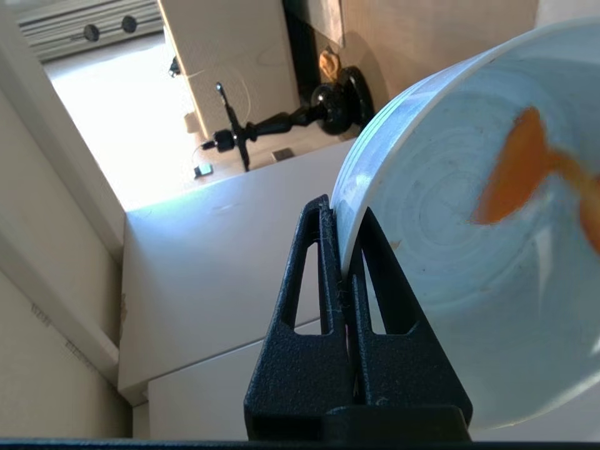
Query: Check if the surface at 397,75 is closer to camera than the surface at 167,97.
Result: Yes.
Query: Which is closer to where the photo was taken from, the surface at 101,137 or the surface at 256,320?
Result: The surface at 256,320.
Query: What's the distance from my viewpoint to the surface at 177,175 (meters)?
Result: ~1.75 m.
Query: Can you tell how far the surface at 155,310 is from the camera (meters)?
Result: ~0.52 m.
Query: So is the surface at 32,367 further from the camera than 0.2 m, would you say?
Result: Yes.
